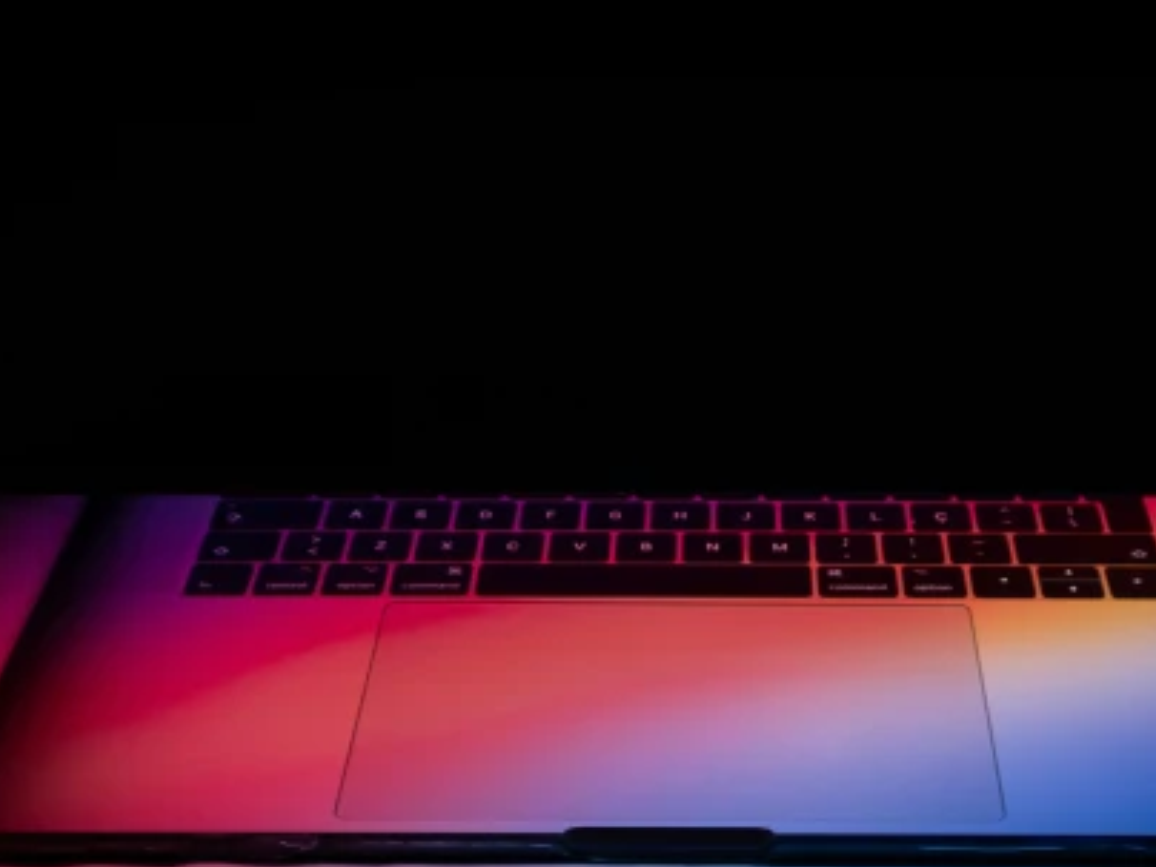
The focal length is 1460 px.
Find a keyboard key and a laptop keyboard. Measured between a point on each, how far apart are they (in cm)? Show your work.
Keyboard key: at (642, 582), depth ≈ 39.7 cm
Laptop keyboard: at (673, 547), depth ≈ 40.5 cm
Gap in the image plane ≈ 1.3 cm
Depth gap = 40.5 − 39.7 = 0.8 cm
Straight-line distance = √(gap in the image plane² + depth gap²) = √(1.3² + 0.8²) = 1.5 cm
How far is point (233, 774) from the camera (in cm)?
35.0
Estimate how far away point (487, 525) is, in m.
0.411
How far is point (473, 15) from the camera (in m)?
0.349
